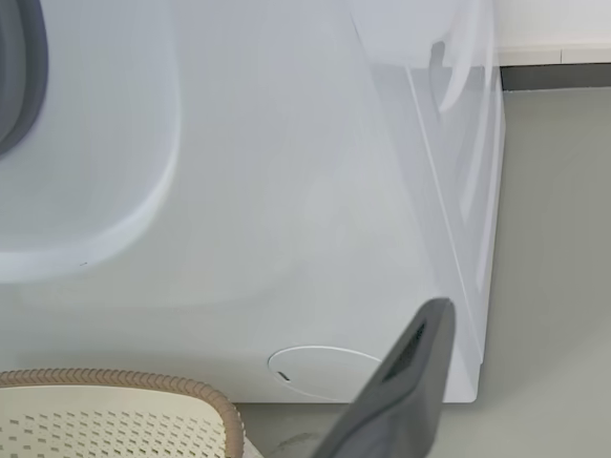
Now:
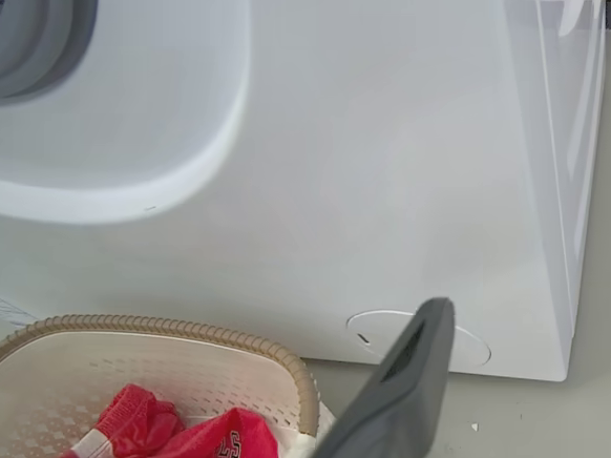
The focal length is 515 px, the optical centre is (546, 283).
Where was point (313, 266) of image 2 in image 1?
[235, 307]
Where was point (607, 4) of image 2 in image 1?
[501, 70]
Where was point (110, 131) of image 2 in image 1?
[46, 196]
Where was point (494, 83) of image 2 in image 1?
[379, 147]
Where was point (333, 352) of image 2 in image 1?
[253, 392]
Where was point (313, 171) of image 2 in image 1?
[235, 221]
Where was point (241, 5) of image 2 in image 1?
[175, 94]
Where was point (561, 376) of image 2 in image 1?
[470, 399]
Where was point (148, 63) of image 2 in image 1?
[88, 138]
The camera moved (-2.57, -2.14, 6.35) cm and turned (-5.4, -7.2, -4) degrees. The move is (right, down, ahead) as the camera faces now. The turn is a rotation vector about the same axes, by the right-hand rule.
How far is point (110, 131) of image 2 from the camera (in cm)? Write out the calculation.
Same point in image 1: (46, 196)
Lens distortion: too large to triangulate
Depth: about 27.9 cm
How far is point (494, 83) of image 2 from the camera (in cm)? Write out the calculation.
Same point in image 1: (379, 147)
Lens distortion: small
Without the rotation = (379, 147) rotated by (5.4, 7.2, 4) degrees = (456, 90)
Parallax in x = 456 - 494 = -38 px
Pixels from centre = 456 - 546 = -90 px
Depth = (focal length * move right - pixels from centre * move ahead) / parallax = (515 * (-2.57) - (-90) * 6.35) / (-38) = (-1323.55 - (-571.5)) / (-38) = -752.05 / (-38) = 19.8 cm
